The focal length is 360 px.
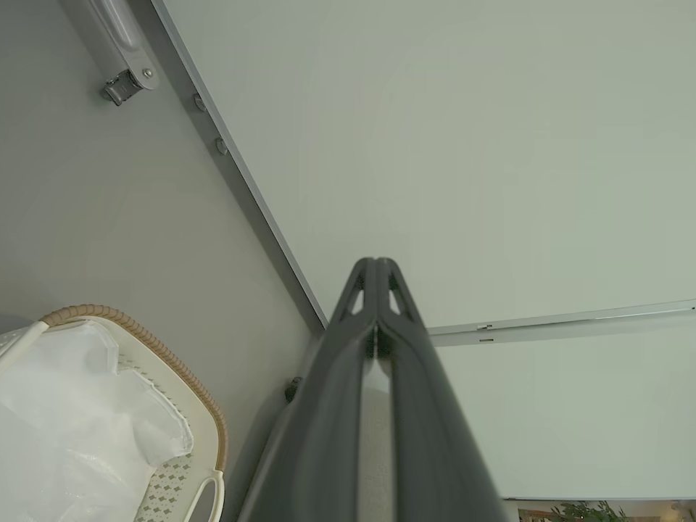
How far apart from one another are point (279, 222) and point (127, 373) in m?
0.442

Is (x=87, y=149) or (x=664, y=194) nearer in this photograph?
(x=87, y=149)

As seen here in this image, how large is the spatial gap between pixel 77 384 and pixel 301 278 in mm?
523

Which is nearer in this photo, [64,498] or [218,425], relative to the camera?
[64,498]

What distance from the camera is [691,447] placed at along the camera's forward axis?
991mm

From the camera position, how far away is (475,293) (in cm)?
80.9

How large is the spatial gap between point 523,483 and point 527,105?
1.385 metres

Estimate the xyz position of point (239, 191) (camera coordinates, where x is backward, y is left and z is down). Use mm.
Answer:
(-813, 246, -159)

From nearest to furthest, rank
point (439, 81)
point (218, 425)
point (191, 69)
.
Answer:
point (218, 425) < point (439, 81) < point (191, 69)

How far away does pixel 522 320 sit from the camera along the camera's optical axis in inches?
32.76

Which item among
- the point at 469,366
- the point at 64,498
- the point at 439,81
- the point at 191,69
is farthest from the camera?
the point at 469,366

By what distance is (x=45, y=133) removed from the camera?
0.455 m

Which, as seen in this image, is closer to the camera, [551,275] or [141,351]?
[141,351]

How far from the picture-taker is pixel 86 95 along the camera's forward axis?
51.0 centimetres

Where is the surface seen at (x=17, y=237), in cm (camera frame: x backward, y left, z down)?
(-41.4, 38.7, -2.7)

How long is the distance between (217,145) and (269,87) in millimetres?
201

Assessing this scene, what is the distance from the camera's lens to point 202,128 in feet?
2.381

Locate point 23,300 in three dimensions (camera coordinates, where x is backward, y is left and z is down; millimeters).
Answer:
(-413, 376, 46)

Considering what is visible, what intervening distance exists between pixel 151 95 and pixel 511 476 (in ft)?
5.225

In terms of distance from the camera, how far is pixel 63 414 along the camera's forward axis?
1.284 ft

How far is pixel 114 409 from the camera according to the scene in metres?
0.445

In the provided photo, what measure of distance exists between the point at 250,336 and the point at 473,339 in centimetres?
54.8

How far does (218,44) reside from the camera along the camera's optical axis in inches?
22.92
